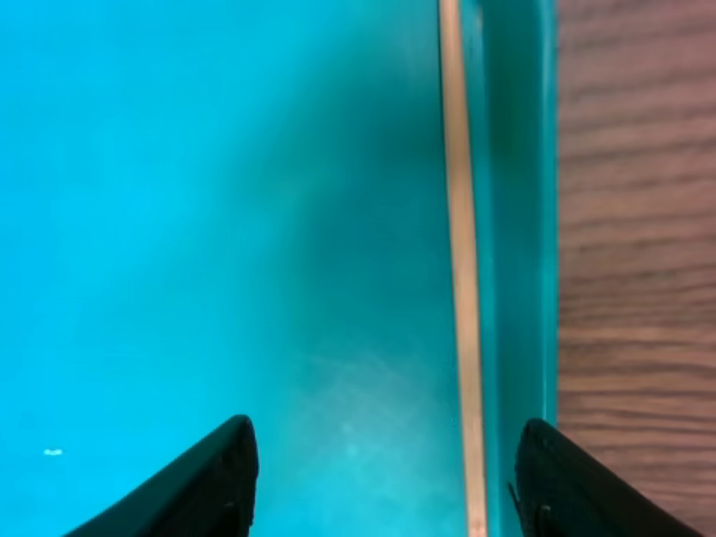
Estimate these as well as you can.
1. Point 305,316 — depth in mm? Number only.
148
2. Please give distance of point 610,504 from point 670,345. In mm, please. Number only.
107
3. camera to point 494,443 distance pls
In mm, please. Number only.
155
4. How far does the camera sit from point 670,345 in mm? Number only.
144
5. Compute the depth of point 439,324 in camera coordinates. In mm, please. Number only.
145
6. Please report the distance between the lens and point 610,504. In mm, please. Number only.
59
